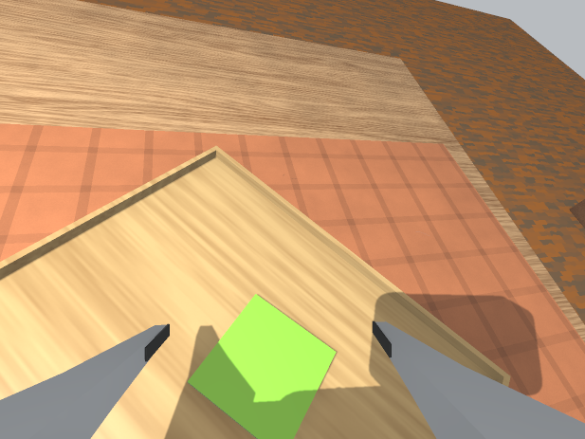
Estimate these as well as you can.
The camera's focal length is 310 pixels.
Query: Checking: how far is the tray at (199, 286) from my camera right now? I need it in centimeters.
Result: About 19 centimeters.
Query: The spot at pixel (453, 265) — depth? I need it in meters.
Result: About 0.26 meters.
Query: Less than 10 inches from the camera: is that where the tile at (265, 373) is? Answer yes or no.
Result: Yes.
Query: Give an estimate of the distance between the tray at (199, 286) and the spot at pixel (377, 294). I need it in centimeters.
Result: About 12 centimeters.
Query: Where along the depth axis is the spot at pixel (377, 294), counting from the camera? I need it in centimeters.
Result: About 22 centimeters.
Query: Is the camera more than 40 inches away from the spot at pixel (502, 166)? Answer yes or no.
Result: Yes.
